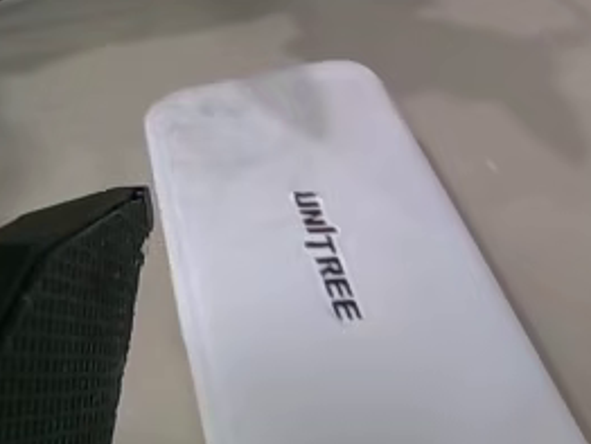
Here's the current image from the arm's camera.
Less than 6 inches from the camera: is that where the spot at pixel (483, 113) is? True or false?
False.
How much farther from the camera is the spot at pixel (222, 116) than the spot at pixel (224, 348)?
~3.0 inches.
what depth is the spot at pixel (323, 91) at
~13.3 inches.
Is the distance from the camera to the spot at pixel (280, 253) greater than the distance to the spot at pixel (429, 41)? True or false?
False.
